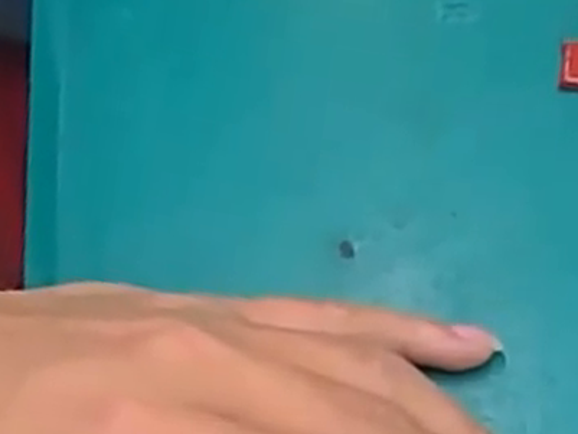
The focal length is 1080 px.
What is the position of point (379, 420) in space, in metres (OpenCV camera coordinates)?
(0.020, 0.045, 0.237)

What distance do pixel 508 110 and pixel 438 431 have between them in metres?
0.122

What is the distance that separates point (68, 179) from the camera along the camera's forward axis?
1.127 ft

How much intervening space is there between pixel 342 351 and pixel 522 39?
135mm

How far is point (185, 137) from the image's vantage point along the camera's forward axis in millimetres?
349

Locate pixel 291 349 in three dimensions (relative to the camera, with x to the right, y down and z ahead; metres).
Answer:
(0.001, 0.031, 0.251)

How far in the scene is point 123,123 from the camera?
352 mm

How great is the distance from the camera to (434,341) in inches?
10.82

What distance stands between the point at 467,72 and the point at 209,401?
15.3 centimetres

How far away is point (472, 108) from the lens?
33.1 cm

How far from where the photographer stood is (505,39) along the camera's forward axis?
0.338 metres

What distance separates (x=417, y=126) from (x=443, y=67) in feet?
0.071

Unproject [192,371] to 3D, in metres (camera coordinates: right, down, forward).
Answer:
(-0.020, 0.033, 0.235)

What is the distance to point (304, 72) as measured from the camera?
13.83 inches

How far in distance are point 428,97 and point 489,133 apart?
2.3 cm

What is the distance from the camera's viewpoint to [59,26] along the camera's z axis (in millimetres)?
367

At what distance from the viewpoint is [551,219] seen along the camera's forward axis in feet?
1.013
